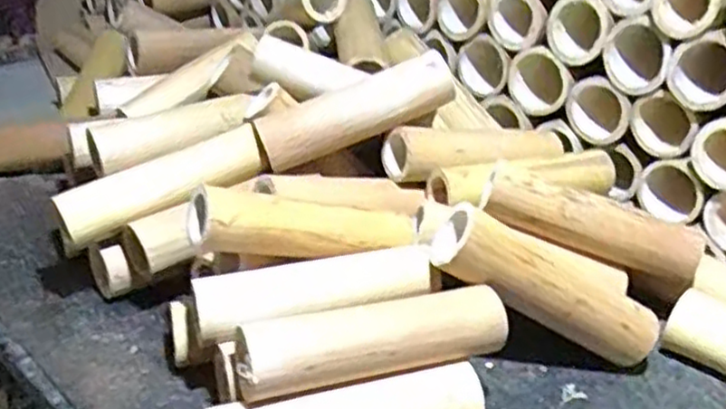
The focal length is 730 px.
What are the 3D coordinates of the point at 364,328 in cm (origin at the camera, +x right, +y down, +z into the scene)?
(0.1, 8.1, 47.3)

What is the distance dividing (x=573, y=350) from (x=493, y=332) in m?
0.124

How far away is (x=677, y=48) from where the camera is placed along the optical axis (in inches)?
24.35

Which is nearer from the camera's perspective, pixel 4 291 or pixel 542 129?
pixel 4 291

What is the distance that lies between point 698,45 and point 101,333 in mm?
544

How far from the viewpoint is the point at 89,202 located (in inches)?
23.08

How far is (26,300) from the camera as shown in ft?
2.063

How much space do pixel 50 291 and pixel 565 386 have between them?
44.0 cm

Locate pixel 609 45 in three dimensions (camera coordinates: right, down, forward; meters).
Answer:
(0.227, -0.146, 0.668)

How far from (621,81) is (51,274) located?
0.550 meters

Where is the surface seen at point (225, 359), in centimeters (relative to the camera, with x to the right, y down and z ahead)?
(-9.2, 10.4, 48.8)

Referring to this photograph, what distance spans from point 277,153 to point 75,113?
37.3 centimetres

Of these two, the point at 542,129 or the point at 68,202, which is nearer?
the point at 68,202

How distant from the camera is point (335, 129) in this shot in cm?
63.8

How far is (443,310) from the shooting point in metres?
0.493

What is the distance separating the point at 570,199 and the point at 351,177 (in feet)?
0.627

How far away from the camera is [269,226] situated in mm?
514

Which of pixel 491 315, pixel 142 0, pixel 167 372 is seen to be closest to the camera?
pixel 491 315

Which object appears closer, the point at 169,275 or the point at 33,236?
the point at 169,275

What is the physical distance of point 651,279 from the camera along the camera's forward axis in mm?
599

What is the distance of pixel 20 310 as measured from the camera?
0.618 m

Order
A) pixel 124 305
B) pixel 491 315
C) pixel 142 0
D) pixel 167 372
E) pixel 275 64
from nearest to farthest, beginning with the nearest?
1. pixel 491 315
2. pixel 167 372
3. pixel 124 305
4. pixel 275 64
5. pixel 142 0

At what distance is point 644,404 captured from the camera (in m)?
0.550
